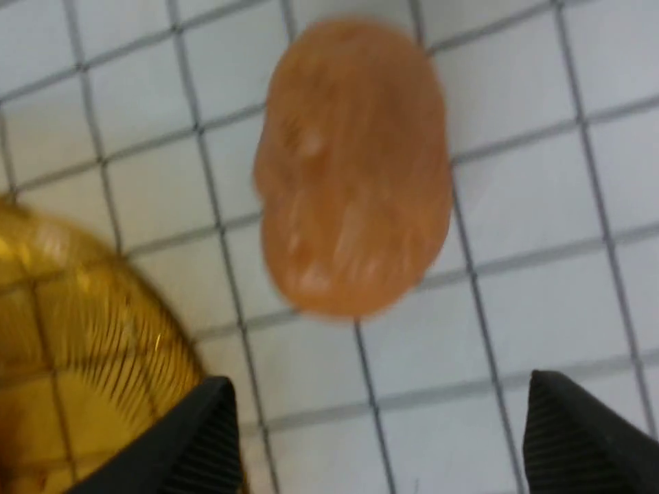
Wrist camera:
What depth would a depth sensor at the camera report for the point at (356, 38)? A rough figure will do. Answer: Approx. 0.19 metres.
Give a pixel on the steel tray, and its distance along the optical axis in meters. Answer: The camera can't see the steel tray from here.
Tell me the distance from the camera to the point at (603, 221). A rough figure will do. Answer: Approx. 0.21 metres.
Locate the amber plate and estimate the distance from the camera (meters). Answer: (43, 274), 0.27 metres
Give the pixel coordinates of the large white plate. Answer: This image doesn't seem to have a large white plate in it.
